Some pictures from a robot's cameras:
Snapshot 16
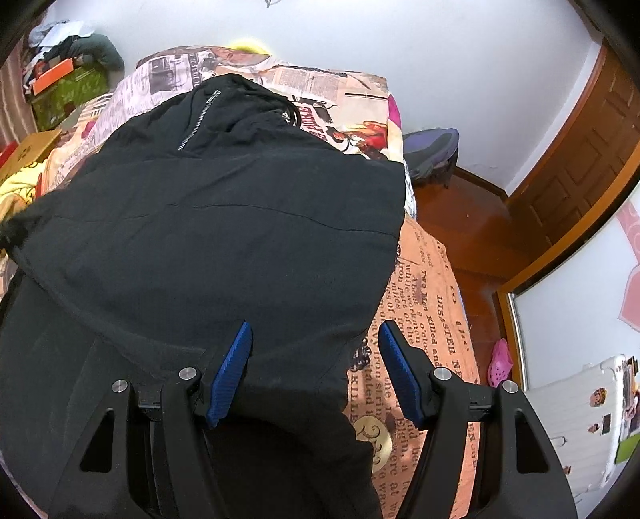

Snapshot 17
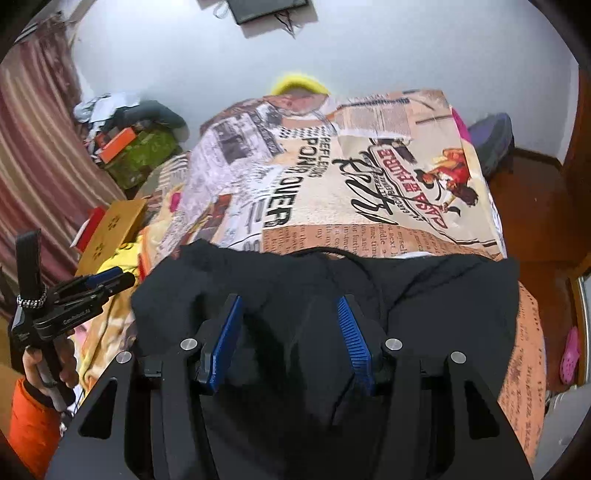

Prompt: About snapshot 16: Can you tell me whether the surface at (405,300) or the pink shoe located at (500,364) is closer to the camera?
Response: The surface at (405,300)

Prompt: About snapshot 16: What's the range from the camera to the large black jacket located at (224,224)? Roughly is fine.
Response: 17 centimeters

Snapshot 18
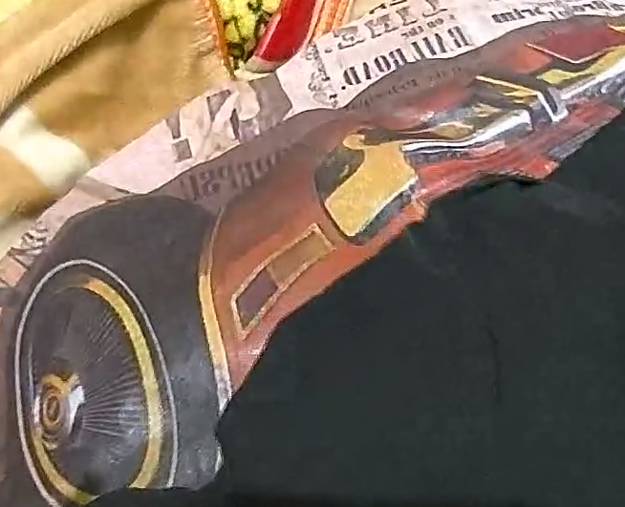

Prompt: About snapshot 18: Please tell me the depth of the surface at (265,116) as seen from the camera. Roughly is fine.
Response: 24 centimeters

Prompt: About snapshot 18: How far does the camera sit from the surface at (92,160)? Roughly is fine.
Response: 22 centimeters

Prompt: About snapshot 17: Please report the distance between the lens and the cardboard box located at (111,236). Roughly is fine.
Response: 66 centimeters

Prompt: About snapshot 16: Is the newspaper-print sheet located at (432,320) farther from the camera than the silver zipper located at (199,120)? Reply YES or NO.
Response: NO

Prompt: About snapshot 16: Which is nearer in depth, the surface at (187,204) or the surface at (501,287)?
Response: The surface at (187,204)

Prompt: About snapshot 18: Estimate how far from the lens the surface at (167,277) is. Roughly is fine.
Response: 19 centimeters

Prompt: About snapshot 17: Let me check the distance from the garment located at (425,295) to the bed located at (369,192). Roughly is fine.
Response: 23 centimeters

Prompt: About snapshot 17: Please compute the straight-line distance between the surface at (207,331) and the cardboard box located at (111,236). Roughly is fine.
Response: 86 centimeters

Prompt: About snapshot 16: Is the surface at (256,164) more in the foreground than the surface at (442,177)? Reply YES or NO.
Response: YES

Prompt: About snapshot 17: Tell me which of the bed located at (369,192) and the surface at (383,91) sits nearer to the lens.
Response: The bed located at (369,192)

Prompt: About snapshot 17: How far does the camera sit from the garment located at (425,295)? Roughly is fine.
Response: 17 centimeters

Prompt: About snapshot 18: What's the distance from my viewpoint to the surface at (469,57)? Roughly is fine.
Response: 25 centimeters

